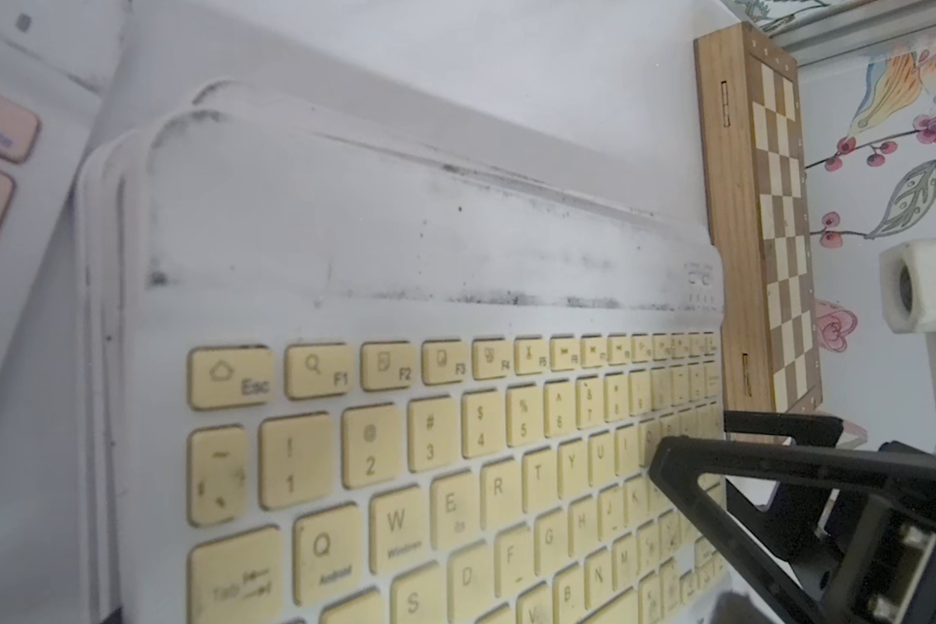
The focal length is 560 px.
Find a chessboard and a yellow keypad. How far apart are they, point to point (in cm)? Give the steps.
Chessboard: pixel (757, 204), depth ≈ 33.2 cm
Yellow keypad: pixel (317, 369), depth ≈ 10.0 cm
Gap across the image ≈ 22.4 cm
Depth gap = 33.2 - 10.0 = 23.2 cm
Distance = √(gap across the image² + depth gap²) = √(22.4² + 23.2²) = 32.2 cm
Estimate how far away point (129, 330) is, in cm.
8.1
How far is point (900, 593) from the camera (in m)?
0.147
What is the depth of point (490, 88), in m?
0.200
